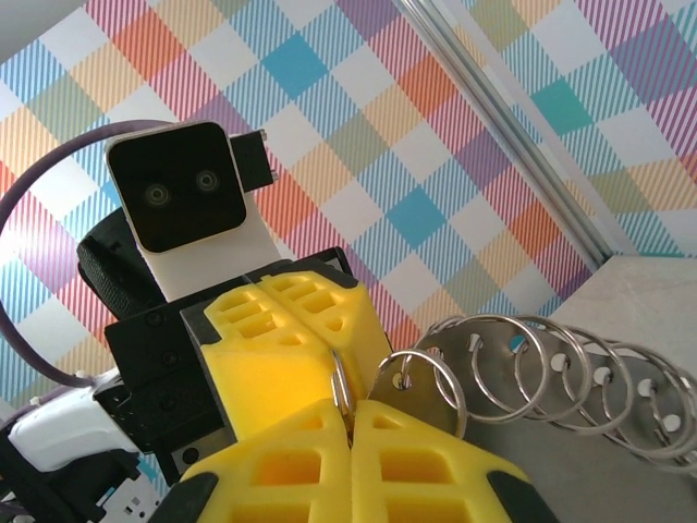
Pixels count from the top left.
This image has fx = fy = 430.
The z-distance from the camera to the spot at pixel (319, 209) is 78 centimetres.
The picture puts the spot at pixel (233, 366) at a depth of 11 centimetres.
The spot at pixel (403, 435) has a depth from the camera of 7 centimetres.
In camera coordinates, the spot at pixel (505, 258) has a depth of 84 centimetres.
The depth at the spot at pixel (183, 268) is 16 centimetres.
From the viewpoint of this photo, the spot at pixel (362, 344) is 11 centimetres away.
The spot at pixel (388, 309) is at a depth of 81 centimetres.
